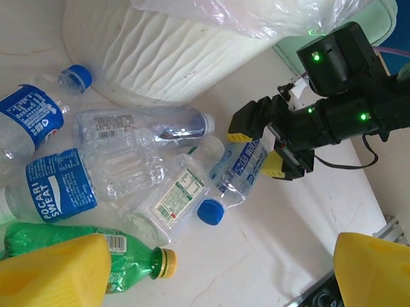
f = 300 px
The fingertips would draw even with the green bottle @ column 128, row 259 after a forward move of 13.1 cm.
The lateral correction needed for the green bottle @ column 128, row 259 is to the left.
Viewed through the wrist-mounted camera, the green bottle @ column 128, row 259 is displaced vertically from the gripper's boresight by 15.0 cm down.
